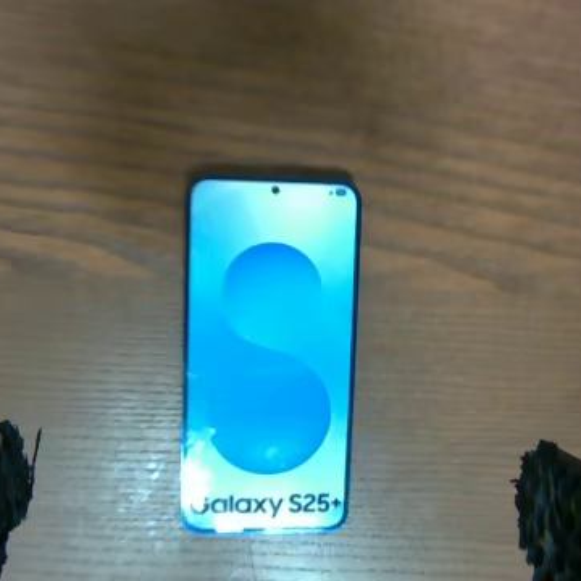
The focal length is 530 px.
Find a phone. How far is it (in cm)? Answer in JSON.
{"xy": [271, 217], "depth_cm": 22.3}
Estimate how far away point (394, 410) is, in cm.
24.6
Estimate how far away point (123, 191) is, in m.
0.225
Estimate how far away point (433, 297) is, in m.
0.244
